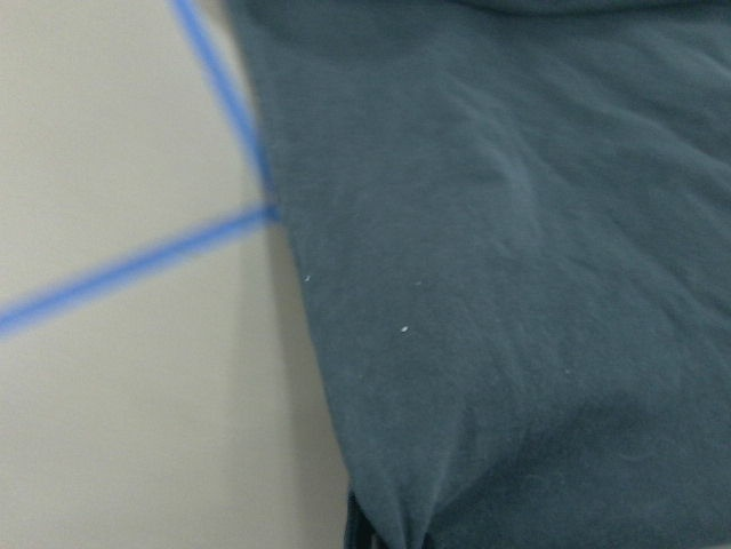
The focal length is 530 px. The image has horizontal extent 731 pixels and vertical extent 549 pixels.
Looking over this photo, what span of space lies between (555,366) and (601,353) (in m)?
0.02

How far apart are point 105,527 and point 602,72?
0.32 meters

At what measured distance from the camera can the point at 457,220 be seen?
0.24 m

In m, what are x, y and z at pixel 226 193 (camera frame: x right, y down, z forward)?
(-0.065, -0.039, 0.249)

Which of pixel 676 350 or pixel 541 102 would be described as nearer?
pixel 676 350

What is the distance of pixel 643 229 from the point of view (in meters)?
0.26

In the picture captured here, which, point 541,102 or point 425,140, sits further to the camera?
point 541,102

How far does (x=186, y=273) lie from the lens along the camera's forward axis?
0.24 metres

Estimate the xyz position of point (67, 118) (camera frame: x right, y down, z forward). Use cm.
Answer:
(-15.0, -8.0, 26.7)

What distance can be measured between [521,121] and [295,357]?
6.57 inches

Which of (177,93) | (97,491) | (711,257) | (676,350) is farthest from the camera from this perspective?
(177,93)

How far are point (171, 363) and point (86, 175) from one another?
10.5 centimetres

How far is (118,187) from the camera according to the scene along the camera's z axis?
252 millimetres

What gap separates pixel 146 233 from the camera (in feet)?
0.80

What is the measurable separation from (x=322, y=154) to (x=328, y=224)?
3.9 centimetres

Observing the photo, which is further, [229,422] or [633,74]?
[633,74]

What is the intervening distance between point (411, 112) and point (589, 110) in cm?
9.6

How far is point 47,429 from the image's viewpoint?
213 millimetres

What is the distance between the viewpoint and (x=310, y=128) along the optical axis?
0.26 meters

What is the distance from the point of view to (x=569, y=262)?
242mm

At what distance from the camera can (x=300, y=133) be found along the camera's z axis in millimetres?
260

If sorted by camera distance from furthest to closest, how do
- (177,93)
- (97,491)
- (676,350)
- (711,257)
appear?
(177,93), (711,257), (676,350), (97,491)

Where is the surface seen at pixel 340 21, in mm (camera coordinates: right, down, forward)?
(-14, -139, 288)
